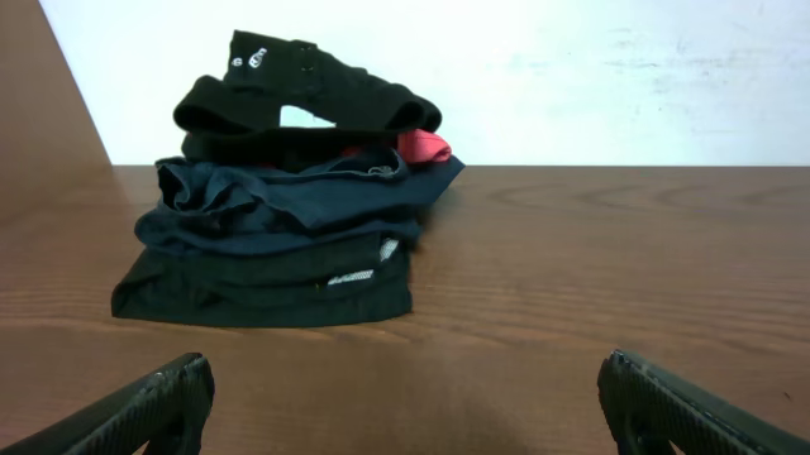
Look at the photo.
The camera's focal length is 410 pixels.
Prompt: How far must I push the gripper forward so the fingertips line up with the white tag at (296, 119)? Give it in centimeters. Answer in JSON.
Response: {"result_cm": 28.4}

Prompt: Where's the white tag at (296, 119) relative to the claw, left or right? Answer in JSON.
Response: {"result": "left"}

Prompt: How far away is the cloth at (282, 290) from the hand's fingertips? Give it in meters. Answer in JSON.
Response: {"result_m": 0.280}

